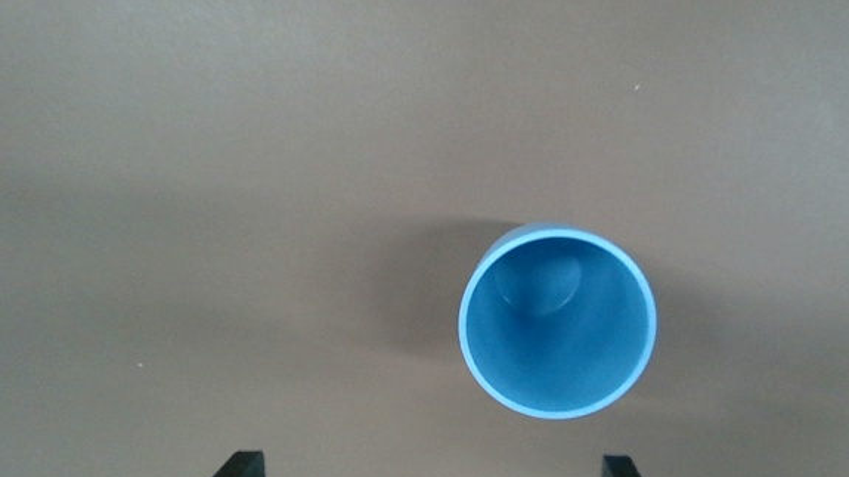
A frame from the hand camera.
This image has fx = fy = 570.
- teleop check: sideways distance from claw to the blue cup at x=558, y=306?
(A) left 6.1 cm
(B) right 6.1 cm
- B
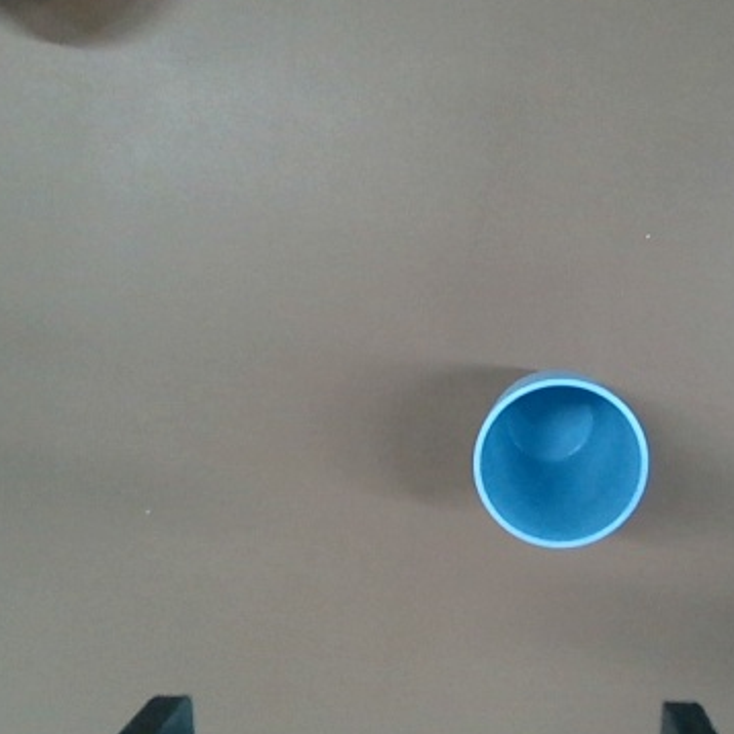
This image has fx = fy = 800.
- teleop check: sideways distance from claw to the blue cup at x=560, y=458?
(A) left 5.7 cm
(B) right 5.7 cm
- B
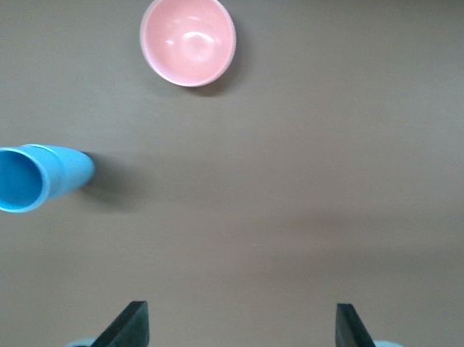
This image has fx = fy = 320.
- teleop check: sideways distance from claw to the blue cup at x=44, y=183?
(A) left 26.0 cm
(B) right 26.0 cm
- A
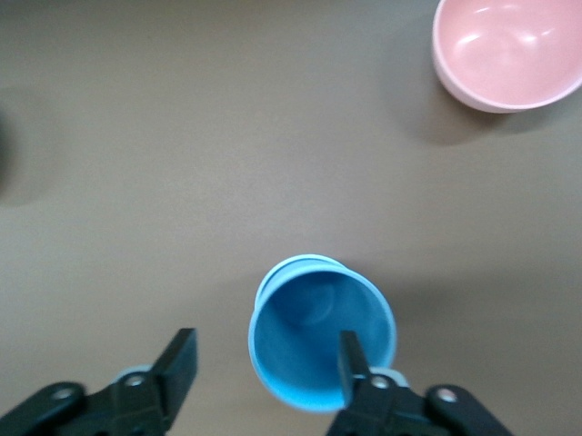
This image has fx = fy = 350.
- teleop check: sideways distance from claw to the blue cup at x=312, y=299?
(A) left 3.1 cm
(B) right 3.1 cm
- B
